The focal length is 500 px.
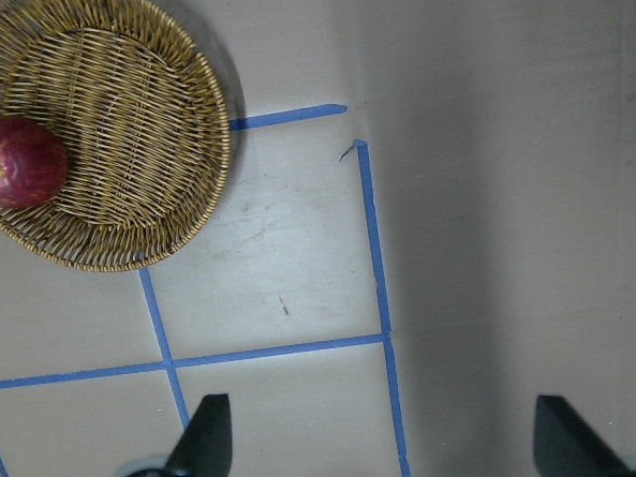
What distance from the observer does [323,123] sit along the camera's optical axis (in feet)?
1.511

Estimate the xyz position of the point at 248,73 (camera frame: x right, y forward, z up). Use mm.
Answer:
(-63, 452, 149)

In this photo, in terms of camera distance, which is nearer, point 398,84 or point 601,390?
point 398,84

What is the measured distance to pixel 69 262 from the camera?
474 millimetres

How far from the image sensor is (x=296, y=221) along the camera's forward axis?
1.599 feet

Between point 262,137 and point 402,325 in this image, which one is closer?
point 262,137

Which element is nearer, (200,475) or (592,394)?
(200,475)

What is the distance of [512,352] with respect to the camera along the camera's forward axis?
1.686ft

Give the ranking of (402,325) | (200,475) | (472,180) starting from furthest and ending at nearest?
(402,325), (472,180), (200,475)

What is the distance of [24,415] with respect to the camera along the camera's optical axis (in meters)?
0.564

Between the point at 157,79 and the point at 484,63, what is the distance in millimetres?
293

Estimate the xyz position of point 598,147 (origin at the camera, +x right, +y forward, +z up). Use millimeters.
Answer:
(261, 453, 85)

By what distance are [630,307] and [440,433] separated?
24.0 cm

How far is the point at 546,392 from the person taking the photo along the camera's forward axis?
52.5 centimetres

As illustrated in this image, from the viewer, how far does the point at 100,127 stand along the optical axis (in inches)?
18.32

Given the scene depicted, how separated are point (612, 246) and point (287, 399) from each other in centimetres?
37.0

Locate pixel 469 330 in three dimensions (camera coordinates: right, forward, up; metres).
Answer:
(0.157, 0.510, -0.096)

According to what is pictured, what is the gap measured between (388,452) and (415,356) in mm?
125

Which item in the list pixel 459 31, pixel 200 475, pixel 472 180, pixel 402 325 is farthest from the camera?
pixel 402 325

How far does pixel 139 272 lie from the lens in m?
0.510

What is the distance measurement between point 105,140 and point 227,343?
234 millimetres

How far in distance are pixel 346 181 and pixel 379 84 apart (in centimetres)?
9.3

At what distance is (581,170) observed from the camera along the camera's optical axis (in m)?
0.460
